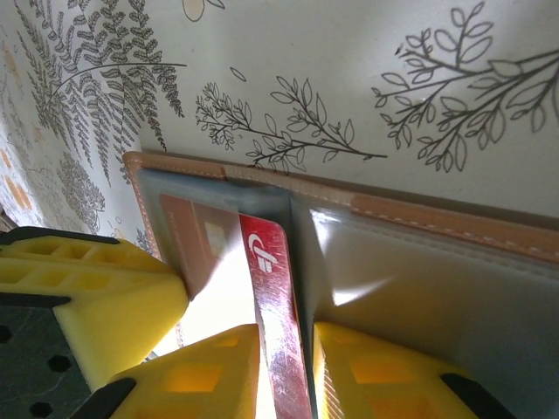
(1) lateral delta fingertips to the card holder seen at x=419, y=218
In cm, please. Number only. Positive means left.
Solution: -2.5
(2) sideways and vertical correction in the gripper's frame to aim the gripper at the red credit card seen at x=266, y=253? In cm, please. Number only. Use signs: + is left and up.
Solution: (0.5, 2.3)
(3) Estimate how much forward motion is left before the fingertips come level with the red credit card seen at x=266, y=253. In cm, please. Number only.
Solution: 0.7
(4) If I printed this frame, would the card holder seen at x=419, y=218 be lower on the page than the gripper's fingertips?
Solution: no
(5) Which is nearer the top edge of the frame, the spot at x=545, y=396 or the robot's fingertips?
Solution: the robot's fingertips
